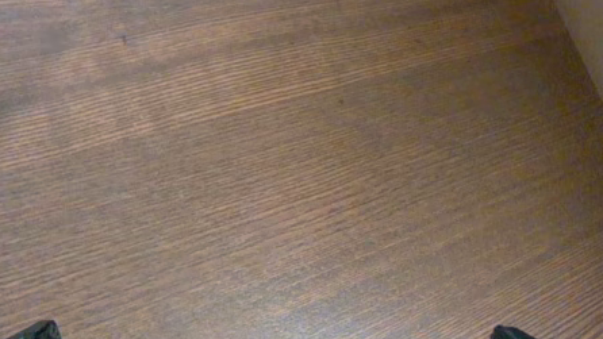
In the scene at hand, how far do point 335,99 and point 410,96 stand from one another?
0.230 ft

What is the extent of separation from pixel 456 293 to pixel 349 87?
0.588 ft

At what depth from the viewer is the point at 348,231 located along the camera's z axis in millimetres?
317

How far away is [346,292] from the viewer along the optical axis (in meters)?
0.302

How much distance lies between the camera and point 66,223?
0.831ft

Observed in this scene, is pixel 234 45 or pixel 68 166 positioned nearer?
pixel 68 166

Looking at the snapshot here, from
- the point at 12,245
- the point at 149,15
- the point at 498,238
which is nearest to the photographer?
the point at 12,245

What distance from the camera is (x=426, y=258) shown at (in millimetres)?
333

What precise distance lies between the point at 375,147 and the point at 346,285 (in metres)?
0.110

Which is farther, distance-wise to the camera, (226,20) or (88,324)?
(226,20)

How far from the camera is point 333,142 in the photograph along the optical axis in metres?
0.336

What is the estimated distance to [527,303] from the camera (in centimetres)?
35.5

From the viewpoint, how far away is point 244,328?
0.888 ft

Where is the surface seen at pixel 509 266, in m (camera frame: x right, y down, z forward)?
(0.166, 0.079, 0.359)

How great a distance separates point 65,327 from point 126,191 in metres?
0.086

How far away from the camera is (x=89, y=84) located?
283mm

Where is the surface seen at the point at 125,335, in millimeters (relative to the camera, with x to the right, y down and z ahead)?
(-103, 97, 246)

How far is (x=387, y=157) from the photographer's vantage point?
0.349 meters

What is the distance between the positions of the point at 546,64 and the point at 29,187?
466mm

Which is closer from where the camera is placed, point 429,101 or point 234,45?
point 234,45

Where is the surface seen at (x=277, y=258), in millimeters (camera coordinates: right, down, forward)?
(-16, 60, 292)

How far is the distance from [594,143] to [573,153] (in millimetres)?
32

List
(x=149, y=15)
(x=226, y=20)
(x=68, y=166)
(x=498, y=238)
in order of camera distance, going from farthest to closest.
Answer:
1. (x=498, y=238)
2. (x=226, y=20)
3. (x=149, y=15)
4. (x=68, y=166)
